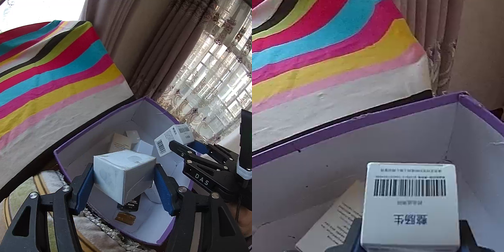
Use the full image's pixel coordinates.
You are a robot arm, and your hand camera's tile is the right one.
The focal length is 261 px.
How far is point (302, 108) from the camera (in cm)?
25.8
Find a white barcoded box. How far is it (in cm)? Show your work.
Location: (410, 209)
Edge pixels: (362, 214), (458, 214)
Size in pixels = 458 - 362 = 96 px
Real size ≈ 3.9 cm
Distance from the camera = focal length × real size / size in pixels = 261 × 3.9 / 96 = 10.6 cm
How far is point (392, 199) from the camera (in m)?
0.107
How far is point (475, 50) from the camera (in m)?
0.756
